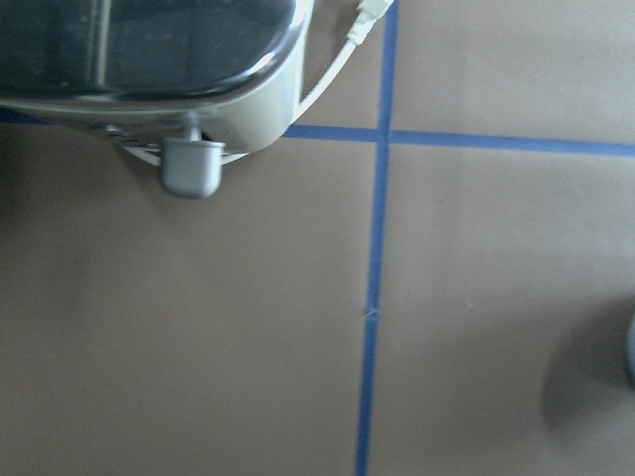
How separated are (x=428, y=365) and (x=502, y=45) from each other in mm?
252

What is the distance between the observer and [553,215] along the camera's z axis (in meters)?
0.361

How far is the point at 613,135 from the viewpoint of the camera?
1.179 feet

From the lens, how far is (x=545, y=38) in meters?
0.350

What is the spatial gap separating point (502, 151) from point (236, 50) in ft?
0.848

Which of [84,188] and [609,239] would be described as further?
[609,239]

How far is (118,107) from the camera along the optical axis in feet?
0.542

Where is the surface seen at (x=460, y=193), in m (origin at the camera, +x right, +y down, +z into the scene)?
(0.110, -0.036, 0.355)

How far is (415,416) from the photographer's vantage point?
36.5cm

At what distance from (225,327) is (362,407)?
12.3 cm

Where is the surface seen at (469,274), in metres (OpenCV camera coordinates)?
(0.118, 0.026, 0.360)

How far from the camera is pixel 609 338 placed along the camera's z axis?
371 mm

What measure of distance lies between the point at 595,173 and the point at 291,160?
238 millimetres

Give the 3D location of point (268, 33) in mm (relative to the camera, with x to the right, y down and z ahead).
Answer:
(-17, -72, 160)

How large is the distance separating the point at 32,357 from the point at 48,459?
80mm

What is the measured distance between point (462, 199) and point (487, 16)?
13.9cm

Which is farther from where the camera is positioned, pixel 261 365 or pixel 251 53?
pixel 261 365

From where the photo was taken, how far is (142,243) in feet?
1.121

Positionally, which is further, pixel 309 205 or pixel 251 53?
pixel 309 205

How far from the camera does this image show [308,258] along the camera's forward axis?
35.1cm

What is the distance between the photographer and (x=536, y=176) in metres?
0.358

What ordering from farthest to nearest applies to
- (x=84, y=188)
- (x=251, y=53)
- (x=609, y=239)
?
1. (x=609, y=239)
2. (x=84, y=188)
3. (x=251, y=53)

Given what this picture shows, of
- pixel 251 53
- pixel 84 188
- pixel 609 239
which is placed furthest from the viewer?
pixel 609 239
